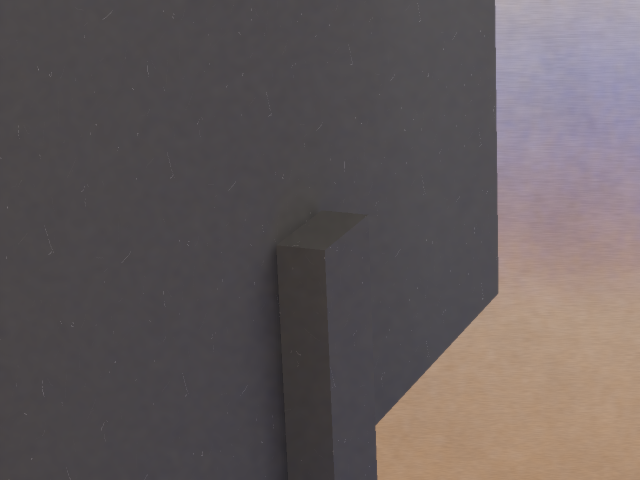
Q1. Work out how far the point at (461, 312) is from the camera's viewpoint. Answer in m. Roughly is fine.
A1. 1.2 metres

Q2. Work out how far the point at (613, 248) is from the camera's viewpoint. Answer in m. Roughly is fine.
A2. 1.6 metres

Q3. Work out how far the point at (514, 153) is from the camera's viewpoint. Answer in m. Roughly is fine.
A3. 1.6 metres

